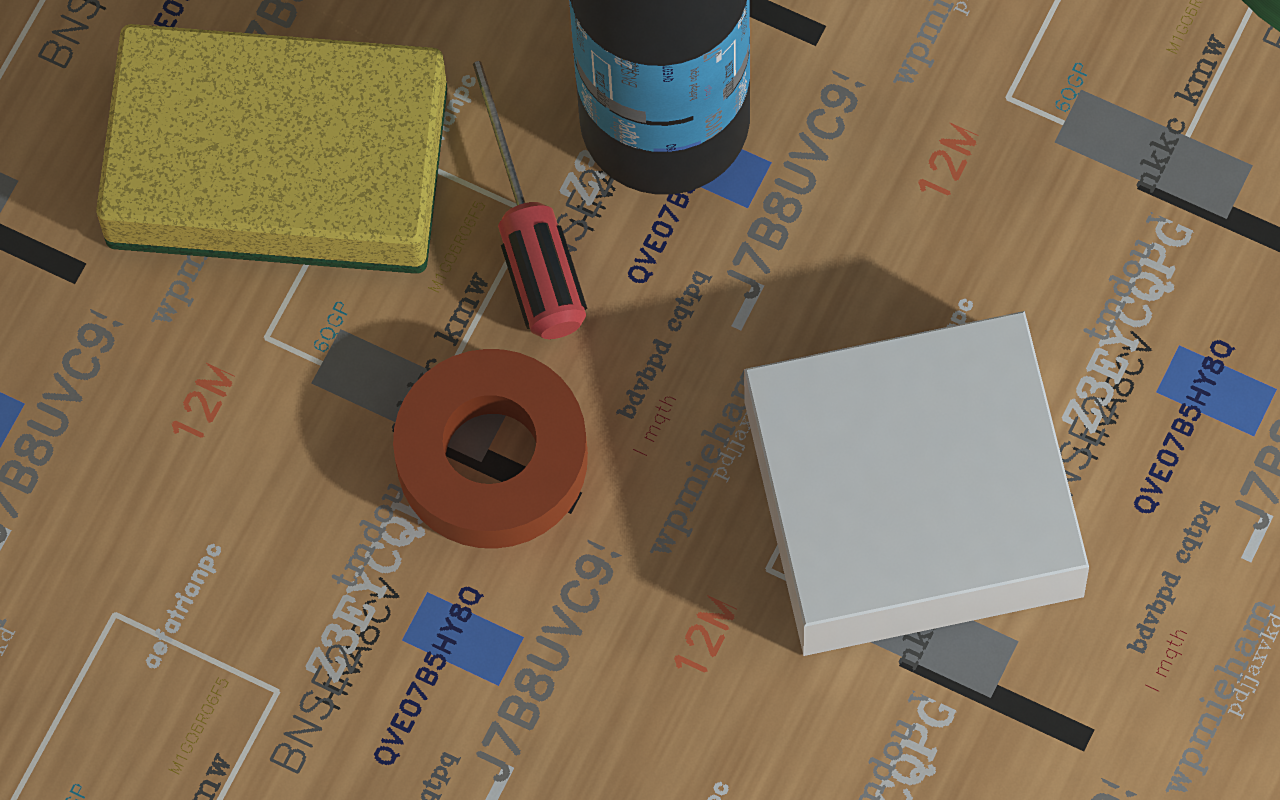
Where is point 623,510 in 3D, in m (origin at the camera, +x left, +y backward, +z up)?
(0.006, -1.944, -0.038)

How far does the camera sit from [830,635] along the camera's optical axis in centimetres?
190.9

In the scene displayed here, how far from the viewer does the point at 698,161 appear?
196.0 cm

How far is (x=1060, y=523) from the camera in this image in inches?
74.90

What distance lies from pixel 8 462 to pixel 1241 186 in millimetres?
438

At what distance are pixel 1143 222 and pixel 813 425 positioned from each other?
0.487 ft

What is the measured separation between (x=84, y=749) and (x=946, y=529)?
30.0cm

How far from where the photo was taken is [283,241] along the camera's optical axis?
77.01 inches

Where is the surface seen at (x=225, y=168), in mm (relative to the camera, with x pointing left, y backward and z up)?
(143, -1956, 80)

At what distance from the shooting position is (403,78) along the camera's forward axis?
196.6 cm

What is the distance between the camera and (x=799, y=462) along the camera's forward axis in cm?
191.2

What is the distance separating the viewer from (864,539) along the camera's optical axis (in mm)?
1902

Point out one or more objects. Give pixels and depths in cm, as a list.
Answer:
- screwdriver (536,251): 195.4 cm

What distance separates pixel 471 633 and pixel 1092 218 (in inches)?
10.30

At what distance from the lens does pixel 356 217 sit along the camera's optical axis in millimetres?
1949
